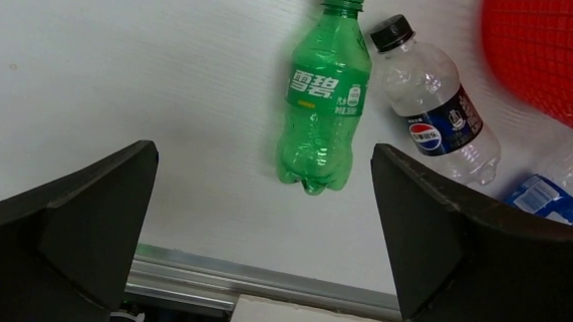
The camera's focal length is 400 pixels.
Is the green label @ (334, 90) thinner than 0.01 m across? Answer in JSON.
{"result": false}
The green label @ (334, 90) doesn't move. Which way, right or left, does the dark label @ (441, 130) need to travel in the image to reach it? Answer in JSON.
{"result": "left"}
